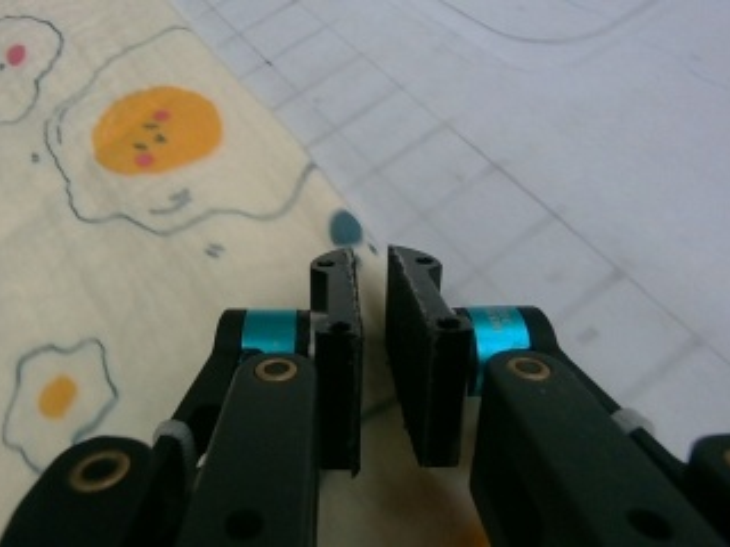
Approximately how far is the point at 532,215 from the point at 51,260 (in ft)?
0.422

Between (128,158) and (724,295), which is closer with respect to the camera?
(724,295)

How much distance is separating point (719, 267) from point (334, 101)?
4.11 inches

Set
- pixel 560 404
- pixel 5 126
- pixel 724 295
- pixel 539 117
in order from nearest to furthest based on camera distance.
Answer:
pixel 560 404 < pixel 724 295 < pixel 539 117 < pixel 5 126

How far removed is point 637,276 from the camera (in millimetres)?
115

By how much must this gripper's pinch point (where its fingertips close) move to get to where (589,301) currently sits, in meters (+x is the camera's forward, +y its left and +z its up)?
(0.000, -0.051, 0.000)

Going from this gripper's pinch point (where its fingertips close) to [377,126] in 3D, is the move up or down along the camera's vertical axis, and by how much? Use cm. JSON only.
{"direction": "up", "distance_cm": 4.8}

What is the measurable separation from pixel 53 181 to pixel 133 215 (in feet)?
0.112

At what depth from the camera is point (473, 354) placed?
7.9 cm

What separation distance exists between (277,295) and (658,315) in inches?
3.30

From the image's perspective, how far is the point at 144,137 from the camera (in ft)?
0.487

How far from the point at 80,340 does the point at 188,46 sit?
10.6 centimetres

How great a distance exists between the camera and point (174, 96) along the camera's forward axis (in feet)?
0.508

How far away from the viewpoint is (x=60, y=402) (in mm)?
112

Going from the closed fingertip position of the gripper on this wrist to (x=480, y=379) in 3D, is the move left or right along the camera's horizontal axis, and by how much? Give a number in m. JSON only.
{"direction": "right", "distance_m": 0.019}

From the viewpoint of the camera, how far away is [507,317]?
8.3 centimetres

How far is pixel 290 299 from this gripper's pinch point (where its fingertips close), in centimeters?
1.6

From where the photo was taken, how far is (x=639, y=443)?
0.064 meters

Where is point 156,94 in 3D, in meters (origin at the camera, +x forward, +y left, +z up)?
(0.156, 0.069, 0.059)

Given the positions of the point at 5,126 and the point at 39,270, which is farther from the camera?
the point at 5,126

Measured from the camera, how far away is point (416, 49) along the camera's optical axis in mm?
154

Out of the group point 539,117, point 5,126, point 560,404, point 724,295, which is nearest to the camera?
point 560,404

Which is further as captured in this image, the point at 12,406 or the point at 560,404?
the point at 12,406

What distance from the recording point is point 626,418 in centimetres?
6.8

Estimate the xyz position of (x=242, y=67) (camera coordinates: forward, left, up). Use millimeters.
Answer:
(158, 40, 67)

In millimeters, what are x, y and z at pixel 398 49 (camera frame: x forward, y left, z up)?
(154, -10, 70)

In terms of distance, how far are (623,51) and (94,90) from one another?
16.5cm
